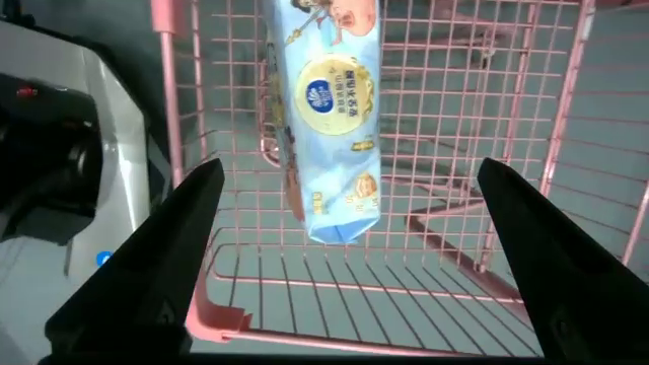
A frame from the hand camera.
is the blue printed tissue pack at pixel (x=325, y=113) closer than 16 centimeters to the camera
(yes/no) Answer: No
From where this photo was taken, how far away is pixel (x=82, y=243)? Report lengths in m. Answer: 0.765 meters
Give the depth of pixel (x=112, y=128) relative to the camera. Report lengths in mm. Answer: 705 millimeters
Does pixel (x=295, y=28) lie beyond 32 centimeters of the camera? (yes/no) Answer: No
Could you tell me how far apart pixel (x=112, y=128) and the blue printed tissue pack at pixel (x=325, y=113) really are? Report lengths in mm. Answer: 651 millimeters
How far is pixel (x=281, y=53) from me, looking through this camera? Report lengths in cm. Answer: 23.3 centimeters
